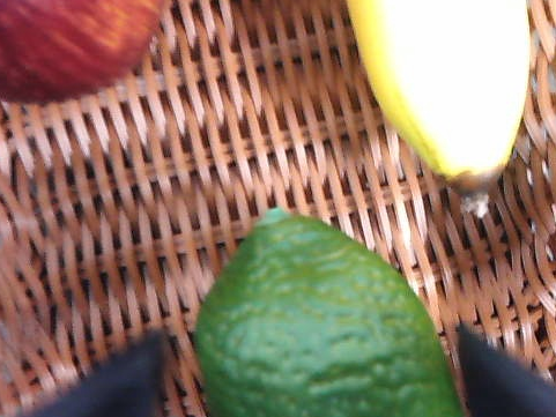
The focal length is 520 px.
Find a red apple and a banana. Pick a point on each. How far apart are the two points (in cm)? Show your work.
Red apple: pixel (43, 10), depth ≈ 9.7 cm
Banana: pixel (436, 39), depth ≈ 10.9 cm
Gap in the image plane ≈ 7.5 cm
Depth gap = 10.9 - 9.7 = 1.2 cm
Straight-line distance = sqrt(gap in the image plane^2 + depth gap^2) = sqrt(7.5^2 + 1.2^2) = 7.6 cm
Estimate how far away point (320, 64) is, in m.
0.15
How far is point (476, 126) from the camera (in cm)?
11.2
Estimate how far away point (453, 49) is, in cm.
10.8
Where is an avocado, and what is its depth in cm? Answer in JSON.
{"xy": [332, 369], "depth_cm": 9.3}
